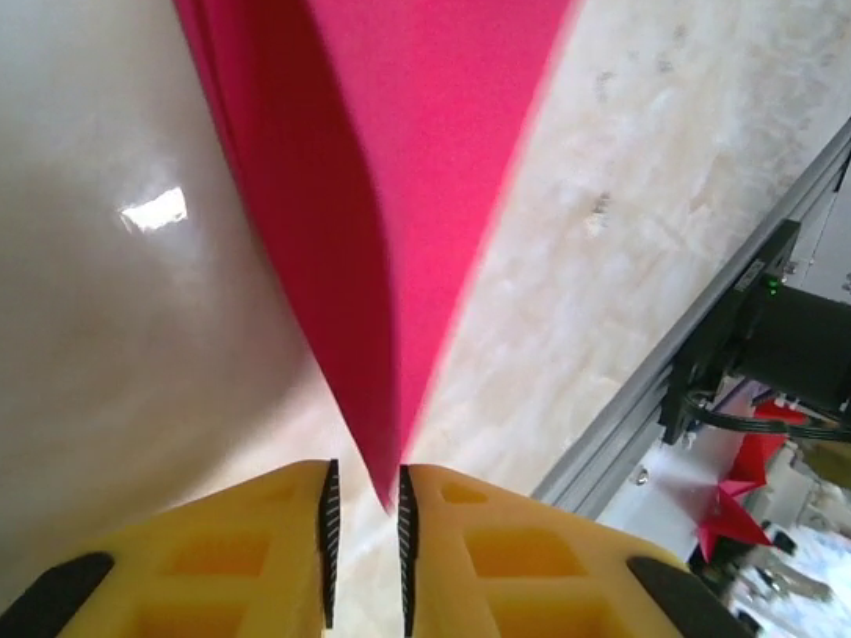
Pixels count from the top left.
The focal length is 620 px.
Question: How much should the claw move across and up or down to aim at the paper at 394,123?
Answer: To face the paper at 394,123 head-on, the hand should translate 0.3 centimetres right and 5.2 centimetres up.

Question: Please say if the rail at 646,387 is on the left or right of the tool.
Answer: Horizontally, the rail at 646,387 is offset from the gripper to the right.

